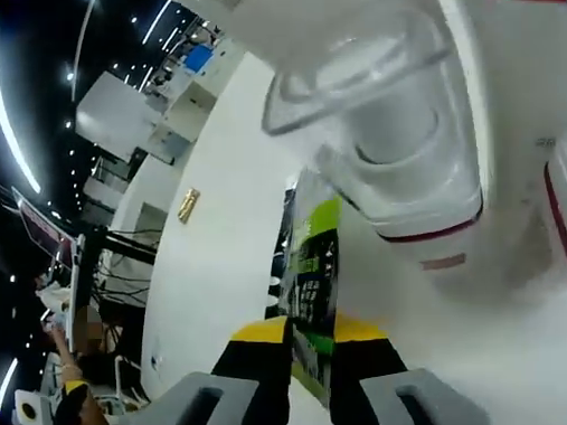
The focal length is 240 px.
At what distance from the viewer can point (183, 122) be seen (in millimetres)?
3203

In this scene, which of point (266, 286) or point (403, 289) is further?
point (266, 286)

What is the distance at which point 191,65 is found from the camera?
236.5 cm

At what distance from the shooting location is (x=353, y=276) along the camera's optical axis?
0.465 ft

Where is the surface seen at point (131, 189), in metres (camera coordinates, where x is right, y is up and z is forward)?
(-1.354, 0.201, 1.775)

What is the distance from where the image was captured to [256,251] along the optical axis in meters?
0.22

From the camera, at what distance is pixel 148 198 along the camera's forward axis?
171.9 centimetres

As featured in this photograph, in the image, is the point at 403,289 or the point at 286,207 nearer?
the point at 403,289

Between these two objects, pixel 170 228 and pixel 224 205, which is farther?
pixel 170 228

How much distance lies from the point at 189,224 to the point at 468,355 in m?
0.39

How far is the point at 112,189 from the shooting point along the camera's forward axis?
4163mm

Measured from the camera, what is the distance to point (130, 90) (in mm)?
3375

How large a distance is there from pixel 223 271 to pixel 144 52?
6081 mm

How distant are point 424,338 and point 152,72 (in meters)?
6.11

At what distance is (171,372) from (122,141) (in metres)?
4.74

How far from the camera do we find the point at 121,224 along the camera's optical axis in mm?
1539

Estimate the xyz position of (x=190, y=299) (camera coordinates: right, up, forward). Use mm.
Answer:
(-126, -114, 285)

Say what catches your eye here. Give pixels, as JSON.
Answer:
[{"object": "green sachet", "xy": [313, 275]}]
